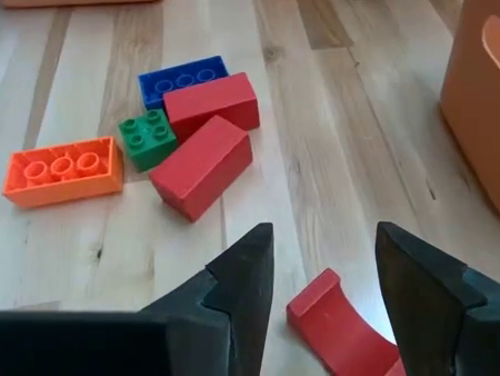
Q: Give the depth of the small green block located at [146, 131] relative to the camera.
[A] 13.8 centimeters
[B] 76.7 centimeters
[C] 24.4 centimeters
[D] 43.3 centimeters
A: C
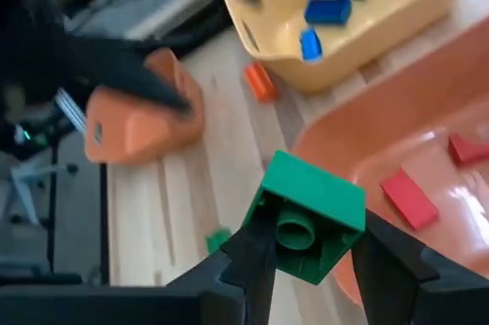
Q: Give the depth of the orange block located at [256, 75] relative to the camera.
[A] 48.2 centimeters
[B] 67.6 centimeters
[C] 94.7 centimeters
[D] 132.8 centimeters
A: A
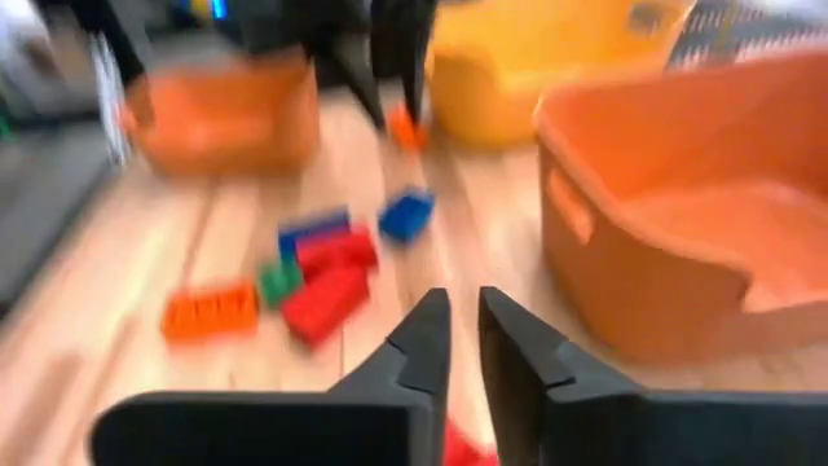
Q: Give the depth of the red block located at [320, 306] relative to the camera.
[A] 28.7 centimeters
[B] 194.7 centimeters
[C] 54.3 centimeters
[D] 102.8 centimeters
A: A
